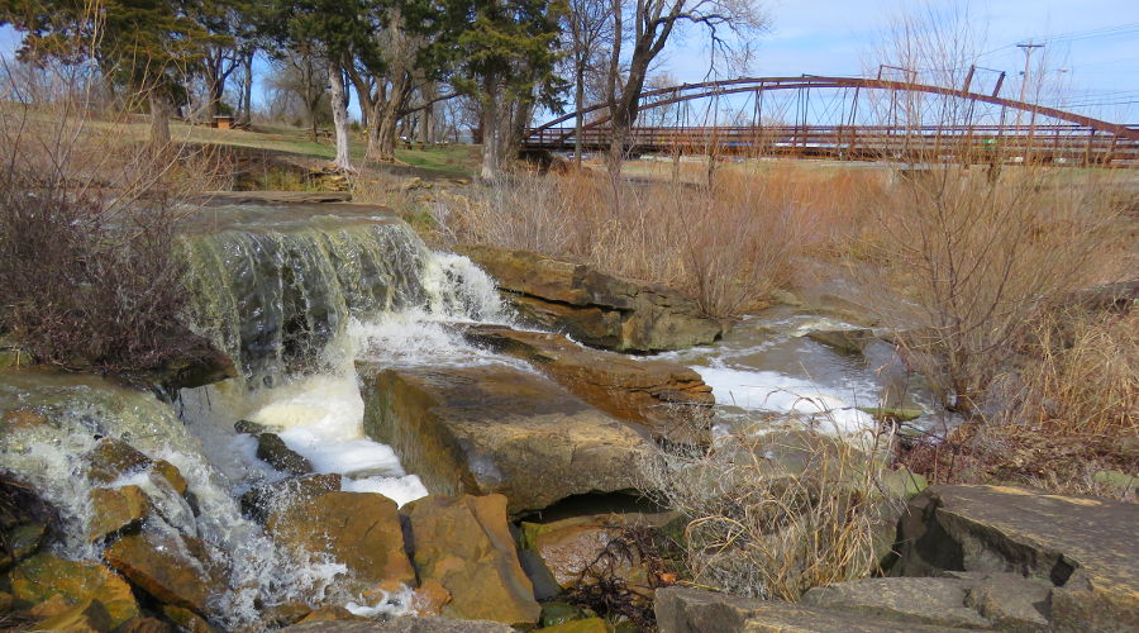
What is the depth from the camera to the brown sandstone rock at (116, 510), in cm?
350.6
